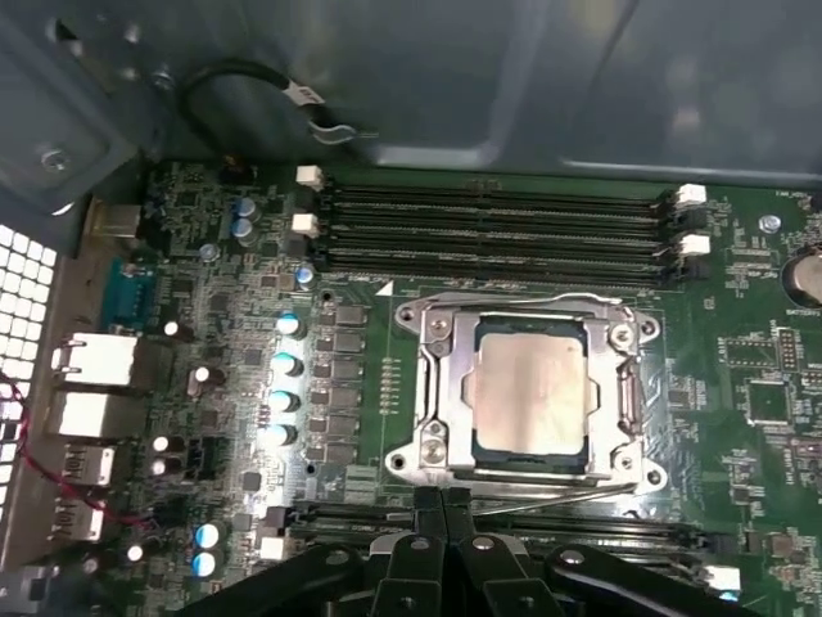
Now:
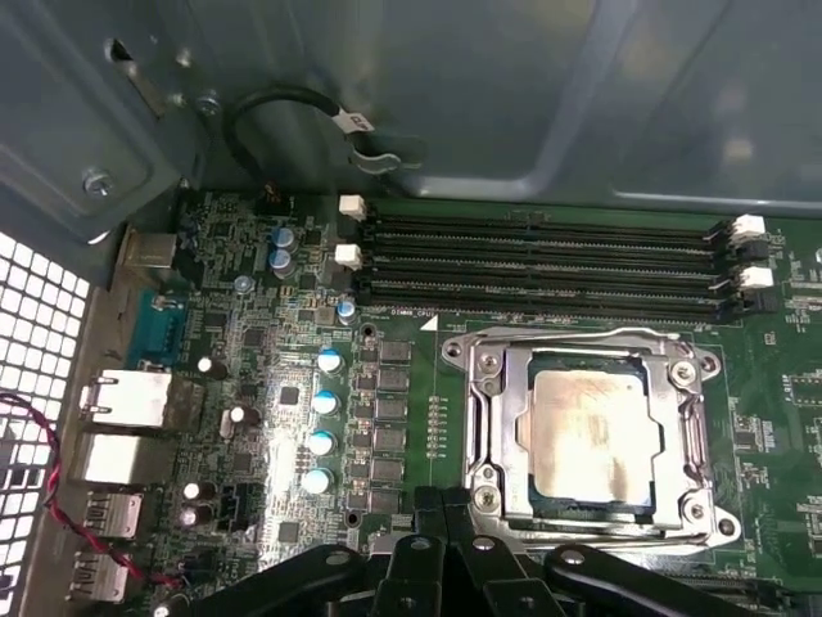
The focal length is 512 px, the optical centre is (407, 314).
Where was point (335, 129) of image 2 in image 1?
[288, 101]
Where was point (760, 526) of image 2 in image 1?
[687, 476]
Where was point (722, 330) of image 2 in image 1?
[664, 295]
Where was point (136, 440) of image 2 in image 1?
[106, 397]
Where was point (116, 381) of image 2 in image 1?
[84, 343]
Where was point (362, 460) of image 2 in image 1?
[320, 417]
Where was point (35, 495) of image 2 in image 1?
[13, 446]
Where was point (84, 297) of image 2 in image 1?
[51, 265]
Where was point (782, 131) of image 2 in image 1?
[717, 103]
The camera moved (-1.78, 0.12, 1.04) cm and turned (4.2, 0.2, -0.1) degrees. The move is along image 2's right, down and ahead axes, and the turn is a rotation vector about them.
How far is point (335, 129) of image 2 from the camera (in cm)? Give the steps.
Same point in image 1: (288, 101)
Lens distortion: small
Corrected for the turn = (288, 101) rotated by (-4.2, -0.2, 0.1) degrees = (290, 143)
Disparity in x = 290 - 335 = -45 px
Pixels from centre = 290 - 407 = -117 px
Depth = (focal length × move right - pixels from centre × move ahead) / disparity = (512 × (-1.78) - (-117) × 1.04) / (-45) = (-911.36 - (-121.68)) / (-45) = -789.68 / (-45) = 17.5 cm
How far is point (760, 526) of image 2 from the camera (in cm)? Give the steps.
Same point in image 1: (687, 476)
Lens distortion: small
Corrected for the turn = (687, 476) rotated by (-4.2, -0.2, 0.1) degrees = (692, 518)
Disparity in x = 692 - 760 = -68 px
Pixels from centre = 692 - 407 = 285 px
Depth = (focal length × move right - pixels from centre × move ahead) / disparity = (512 × (-1.78) - 285 × 1.04) / (-68) = (-911.36 - 296.4) / (-68) = -1207.76 / (-68) = 17.8 cm
